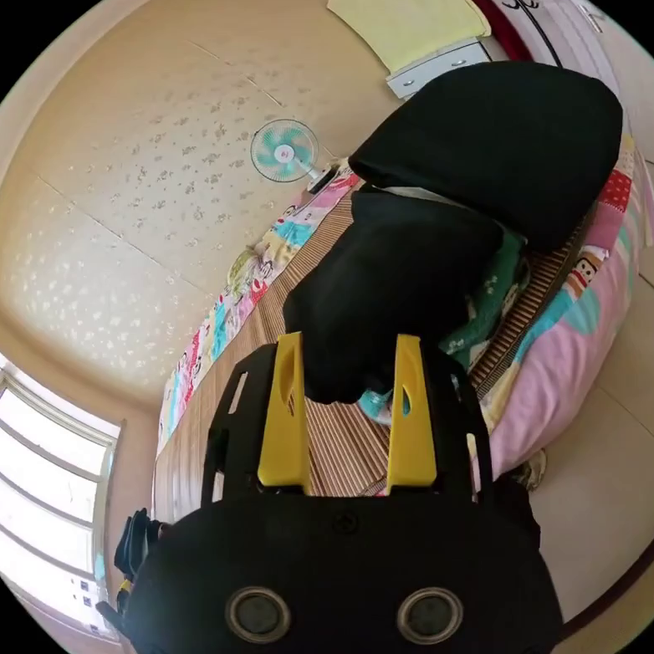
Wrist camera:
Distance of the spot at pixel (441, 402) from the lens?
7.6 centimetres, roughly.
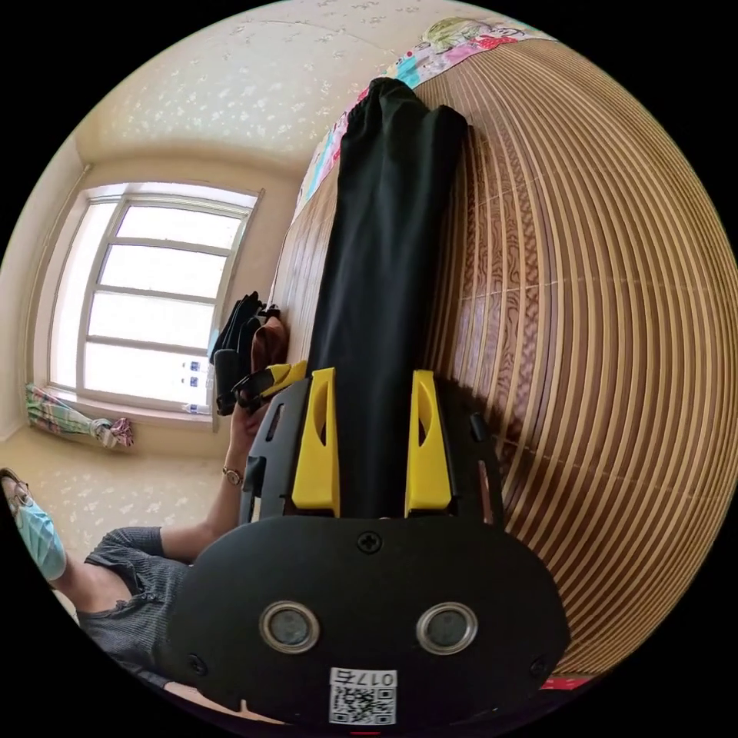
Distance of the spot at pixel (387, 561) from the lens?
4.1 centimetres, roughly.
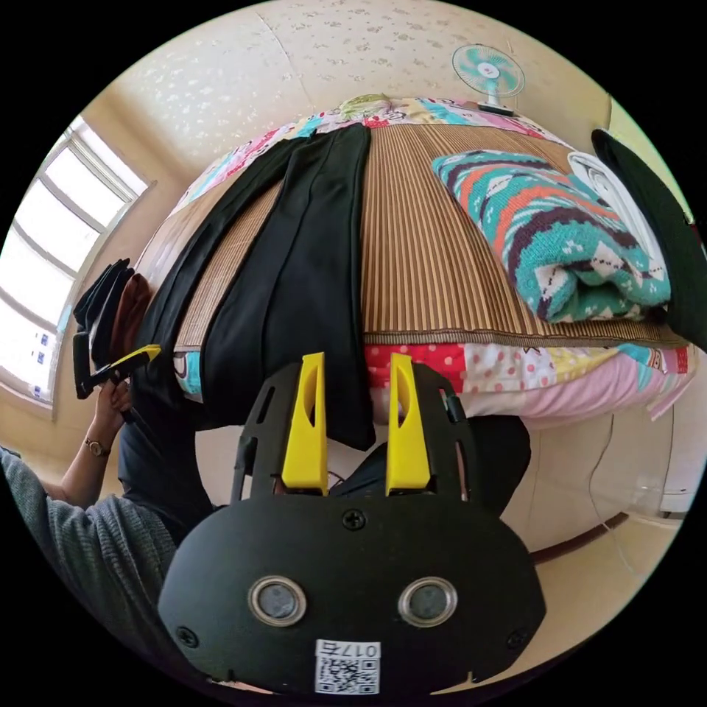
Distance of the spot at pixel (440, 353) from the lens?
18.3 centimetres, roughly.
